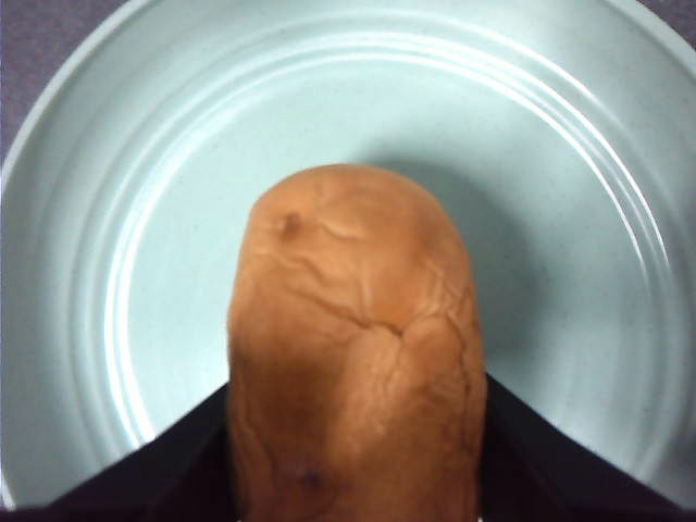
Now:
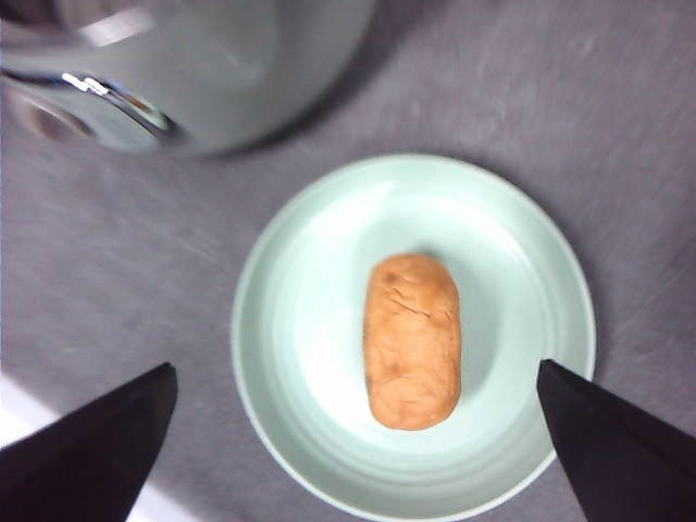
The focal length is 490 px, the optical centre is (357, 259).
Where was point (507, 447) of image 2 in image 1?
out of view
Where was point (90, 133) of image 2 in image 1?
out of view
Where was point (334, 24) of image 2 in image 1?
out of view
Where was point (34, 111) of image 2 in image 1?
out of view
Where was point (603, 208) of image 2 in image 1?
out of view
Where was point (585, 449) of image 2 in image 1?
on the gripper
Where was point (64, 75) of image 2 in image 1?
out of view
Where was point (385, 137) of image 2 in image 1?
out of view
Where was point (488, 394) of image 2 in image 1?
hidden
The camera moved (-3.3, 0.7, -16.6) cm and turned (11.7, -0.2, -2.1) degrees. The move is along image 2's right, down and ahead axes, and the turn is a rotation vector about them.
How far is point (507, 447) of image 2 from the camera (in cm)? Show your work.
Same point in image 1: out of view, so can't triangulate
Depth by eye ≈ 26.4 cm
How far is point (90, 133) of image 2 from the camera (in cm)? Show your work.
Same point in image 1: out of view, so can't triangulate
Depth by eye ≈ 27.8 cm
